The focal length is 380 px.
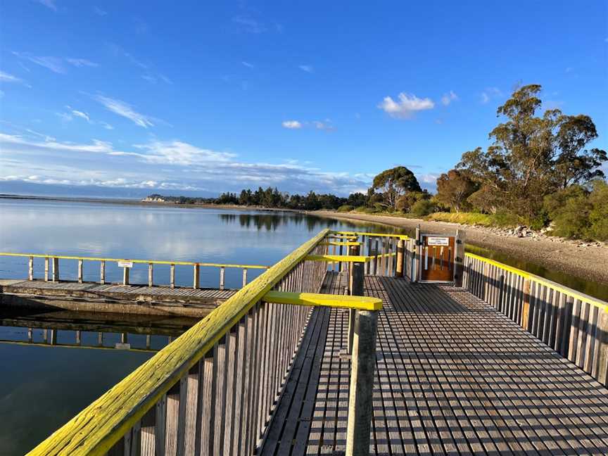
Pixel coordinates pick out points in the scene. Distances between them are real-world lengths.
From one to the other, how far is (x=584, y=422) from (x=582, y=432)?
20 cm

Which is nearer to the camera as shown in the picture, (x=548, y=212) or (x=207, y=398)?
(x=207, y=398)

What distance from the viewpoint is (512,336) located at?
5516 millimetres

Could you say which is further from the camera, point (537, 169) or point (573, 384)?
point (537, 169)

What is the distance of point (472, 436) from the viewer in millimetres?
3012

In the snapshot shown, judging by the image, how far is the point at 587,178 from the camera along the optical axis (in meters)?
39.5

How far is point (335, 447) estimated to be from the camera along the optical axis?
2.78 m

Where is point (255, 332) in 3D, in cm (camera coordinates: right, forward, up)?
(-31, 242, -67)

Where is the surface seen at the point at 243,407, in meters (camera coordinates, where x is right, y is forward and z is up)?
(-0.37, 2.32, -1.10)

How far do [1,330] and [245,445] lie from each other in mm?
13592

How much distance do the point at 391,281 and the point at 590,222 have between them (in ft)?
83.1

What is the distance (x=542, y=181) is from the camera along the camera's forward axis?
37562 mm

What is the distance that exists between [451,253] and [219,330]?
8.23 m

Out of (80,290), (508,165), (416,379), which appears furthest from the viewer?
(508,165)

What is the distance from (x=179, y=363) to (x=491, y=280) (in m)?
7.35

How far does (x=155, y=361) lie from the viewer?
49.6 inches

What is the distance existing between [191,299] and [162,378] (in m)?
11.8

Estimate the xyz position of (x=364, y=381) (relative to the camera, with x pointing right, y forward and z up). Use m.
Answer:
(0.35, 2.21, -0.89)

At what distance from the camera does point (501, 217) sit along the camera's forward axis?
41250mm

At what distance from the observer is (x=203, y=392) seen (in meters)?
1.64

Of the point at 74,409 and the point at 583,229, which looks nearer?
the point at 74,409

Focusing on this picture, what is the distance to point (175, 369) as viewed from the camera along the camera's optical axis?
4.04 ft

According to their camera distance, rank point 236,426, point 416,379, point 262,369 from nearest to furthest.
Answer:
point 236,426
point 262,369
point 416,379
